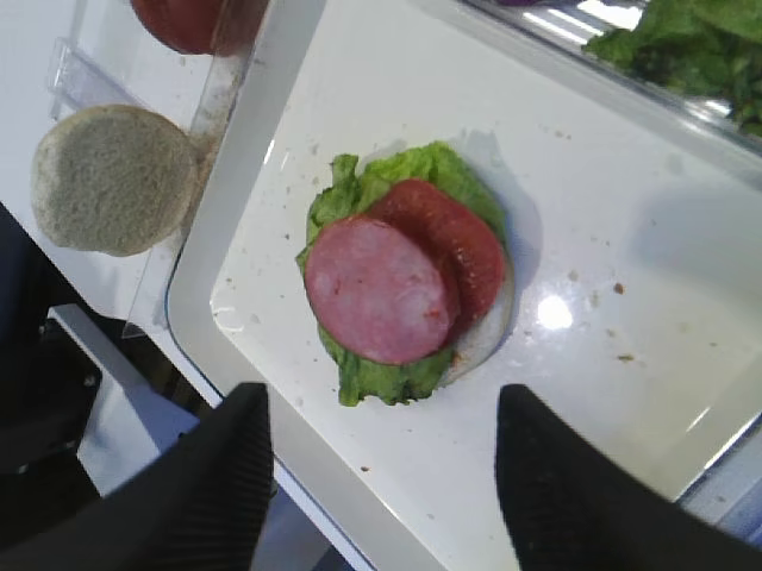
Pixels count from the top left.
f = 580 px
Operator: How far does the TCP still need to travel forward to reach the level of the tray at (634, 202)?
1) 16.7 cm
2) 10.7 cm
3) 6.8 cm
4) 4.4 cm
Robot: 2
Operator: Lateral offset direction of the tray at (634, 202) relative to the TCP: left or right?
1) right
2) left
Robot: 1
